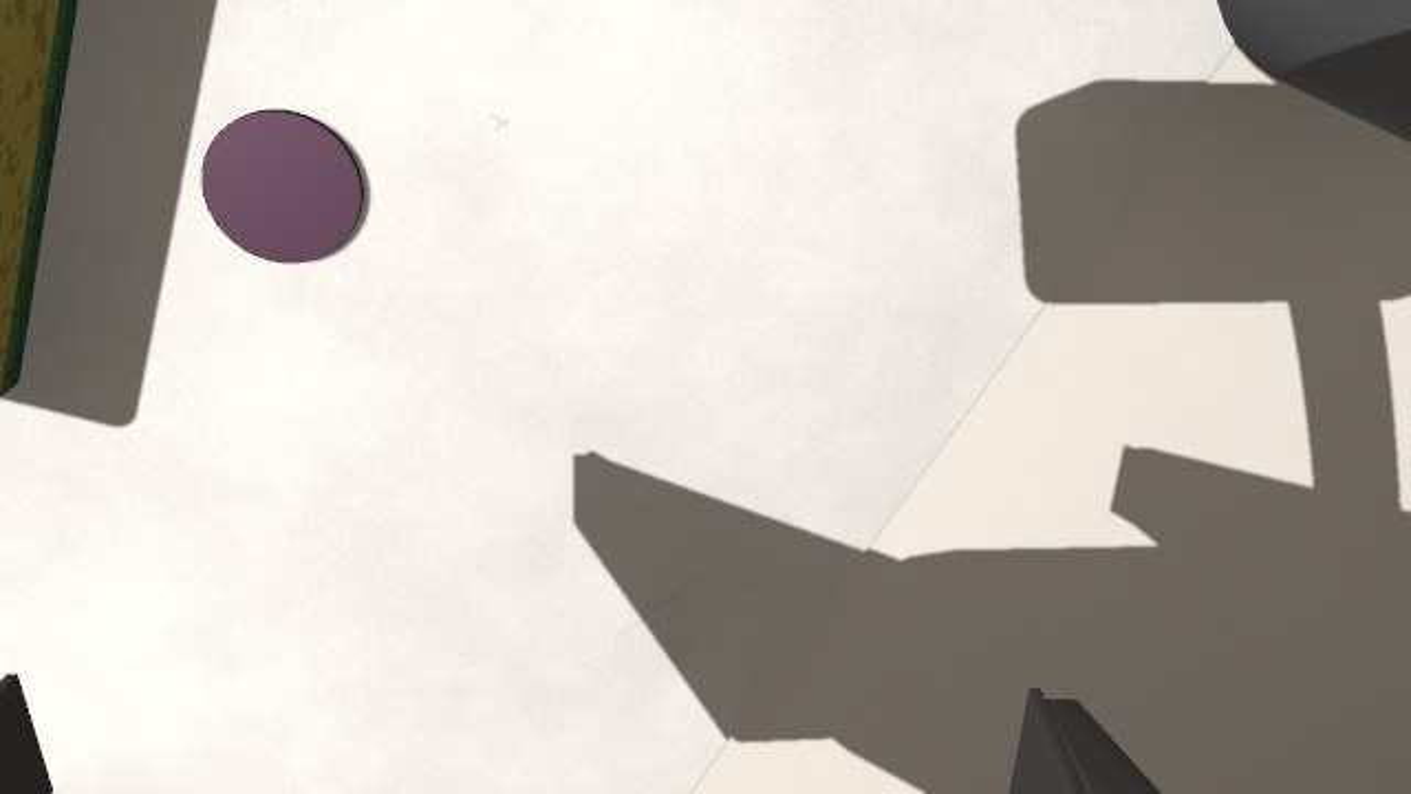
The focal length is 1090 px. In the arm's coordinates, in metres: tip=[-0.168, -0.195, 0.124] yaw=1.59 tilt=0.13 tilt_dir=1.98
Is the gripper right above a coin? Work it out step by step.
Coin: at (283, 186)
Going straight down, the gripper lands at: (541, 365)
Offset right in the image ≈ -0.040 m
Offset up in the image ≈ 0.033 m
Image right, in the arm's axes = (cos(yaw), sin(yaw)) = (cos(1.59), sin(1.59)) = (-0.019, 1.000)
Image up, in the arm's axes = (-sin(yaw), cos(yaw)) = (-1.000, -0.019)
Move = offset right · image right + offset up · image up = -0.040 · (-0.019, 1.000) + 0.033 · (-1.000, -0.019) = (-0.032, -0.041) m
New position = tip + move = (-0.168, -0.195) + (-0.032, -0.041) = (-0.200, -0.236) m
Distance to move = √((-0.032)² + (-0.041)²) = 0.052 m
Lined up (within 0.02 m)? 0.052 ≥ 0.02, so no
